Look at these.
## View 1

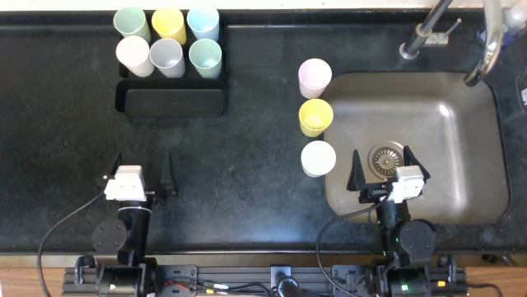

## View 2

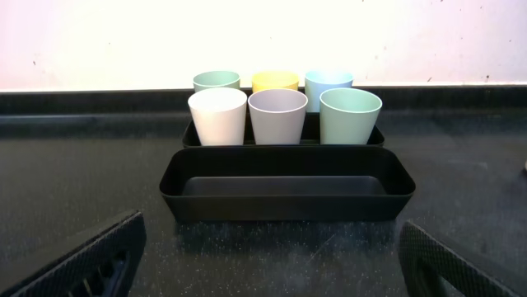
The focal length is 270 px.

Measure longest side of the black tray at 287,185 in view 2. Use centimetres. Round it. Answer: 27 cm
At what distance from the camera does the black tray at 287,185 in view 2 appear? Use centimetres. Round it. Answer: 34 cm
